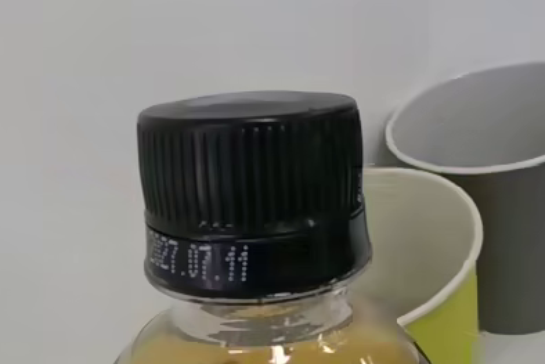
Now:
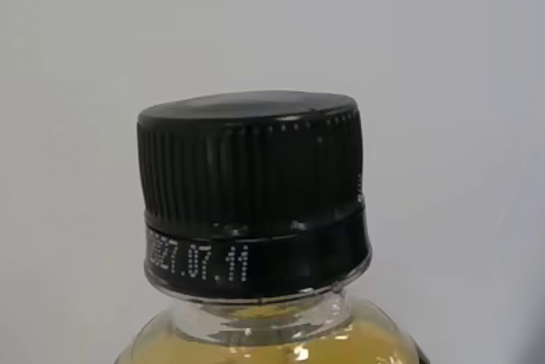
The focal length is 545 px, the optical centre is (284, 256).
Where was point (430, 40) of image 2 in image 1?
out of view
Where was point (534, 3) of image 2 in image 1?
out of view
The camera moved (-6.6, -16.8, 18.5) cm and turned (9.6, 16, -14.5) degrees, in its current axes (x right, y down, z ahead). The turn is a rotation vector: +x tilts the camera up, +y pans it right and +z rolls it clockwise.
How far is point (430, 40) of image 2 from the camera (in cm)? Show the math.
In image 1: out of view, so can't triangulate
Estimated depth ≈ 34.6 cm
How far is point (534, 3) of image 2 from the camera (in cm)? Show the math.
In image 1: out of view, so can't triangulate
Estimated depth ≈ 42.2 cm
